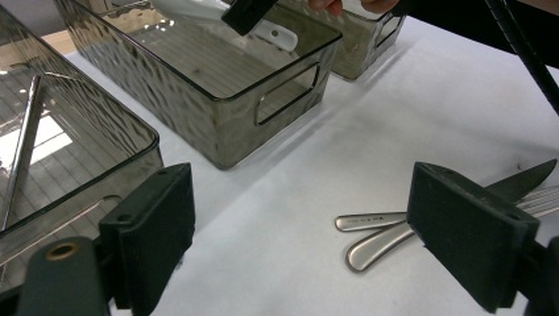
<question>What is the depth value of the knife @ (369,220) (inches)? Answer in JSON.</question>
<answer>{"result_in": 8.9}</answer>
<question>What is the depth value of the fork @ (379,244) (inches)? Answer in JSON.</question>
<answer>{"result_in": 8.4}</answer>
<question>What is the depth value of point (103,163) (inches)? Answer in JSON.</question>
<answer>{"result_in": 9.1}</answer>
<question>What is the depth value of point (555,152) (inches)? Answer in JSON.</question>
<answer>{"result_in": 12.1}</answer>
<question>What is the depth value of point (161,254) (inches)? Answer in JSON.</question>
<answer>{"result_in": 2.8}</answer>
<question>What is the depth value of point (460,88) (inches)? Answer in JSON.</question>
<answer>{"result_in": 14.6}</answer>
